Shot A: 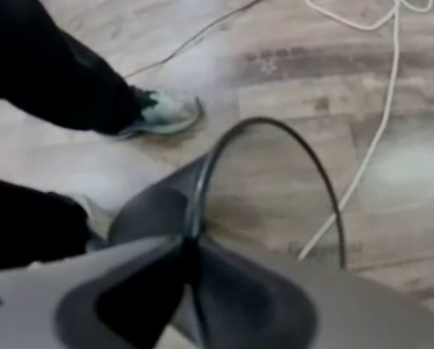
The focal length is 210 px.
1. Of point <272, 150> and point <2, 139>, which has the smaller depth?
point <272, 150>
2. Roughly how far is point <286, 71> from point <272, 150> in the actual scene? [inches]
7.9 inches
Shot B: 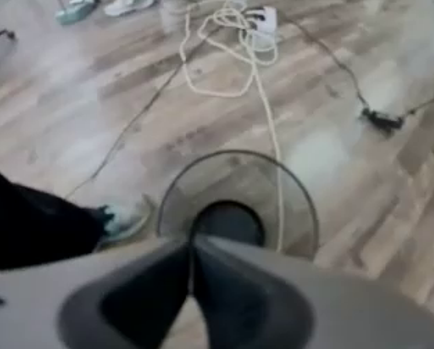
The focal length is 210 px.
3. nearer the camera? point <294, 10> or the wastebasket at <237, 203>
the wastebasket at <237, 203>
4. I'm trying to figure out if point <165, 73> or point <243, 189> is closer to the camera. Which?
point <243, 189>
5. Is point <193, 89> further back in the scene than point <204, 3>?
no
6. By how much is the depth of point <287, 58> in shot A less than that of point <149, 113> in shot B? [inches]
9.7 inches
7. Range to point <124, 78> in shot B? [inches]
30.4 inches
